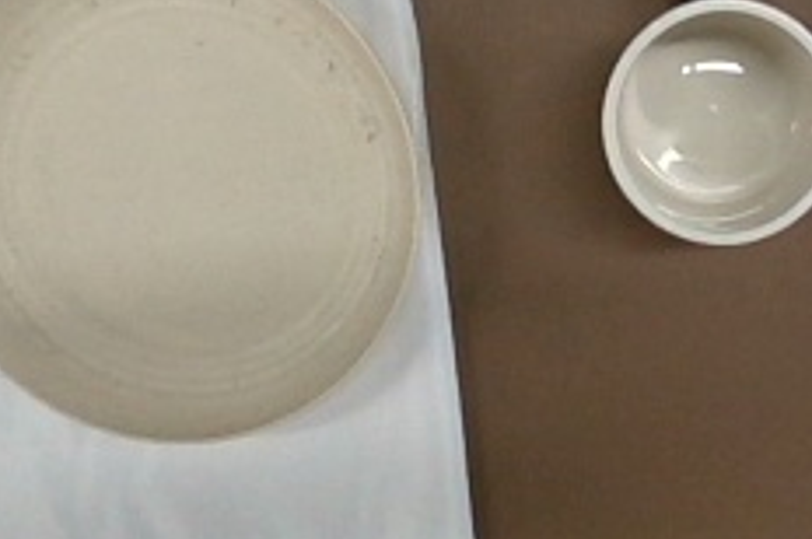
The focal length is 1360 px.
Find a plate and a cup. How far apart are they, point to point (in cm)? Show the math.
Plate: pixel (162, 141), depth ≈ 61.0 cm
Cup: pixel (722, 106), depth ≈ 60.3 cm
Gap across the image ≈ 25.2 cm
Depth gap = 61.0 − 60.3 = 0.7 cm
Total distance = √(gap across the image² + depth gap²) = √(25.2² + 0.7²) = 25.2 cm
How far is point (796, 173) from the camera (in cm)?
59.3
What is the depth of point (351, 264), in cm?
61.5
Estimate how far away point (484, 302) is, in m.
0.63
